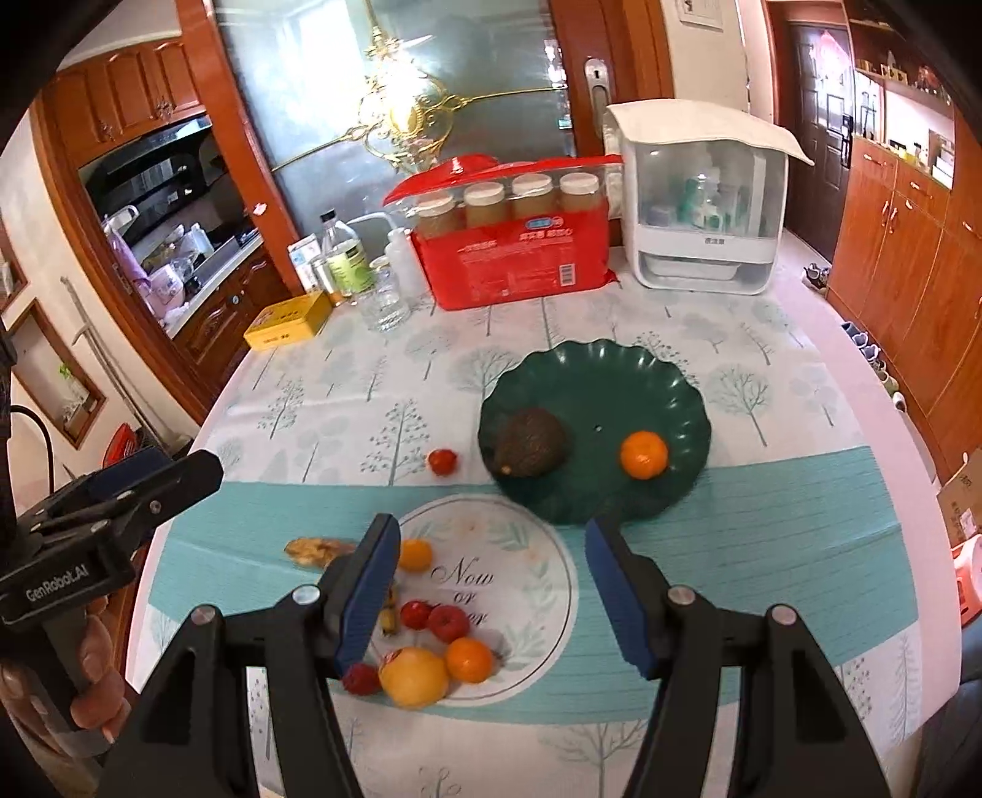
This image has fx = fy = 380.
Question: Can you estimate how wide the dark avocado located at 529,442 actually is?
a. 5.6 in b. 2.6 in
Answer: b

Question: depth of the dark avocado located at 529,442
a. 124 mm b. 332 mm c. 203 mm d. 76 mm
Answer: b

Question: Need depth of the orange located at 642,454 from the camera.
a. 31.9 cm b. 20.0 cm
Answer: a

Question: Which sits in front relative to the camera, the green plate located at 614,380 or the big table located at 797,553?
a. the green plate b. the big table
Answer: b

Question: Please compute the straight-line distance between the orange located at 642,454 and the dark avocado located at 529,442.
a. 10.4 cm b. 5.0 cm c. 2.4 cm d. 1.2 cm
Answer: a

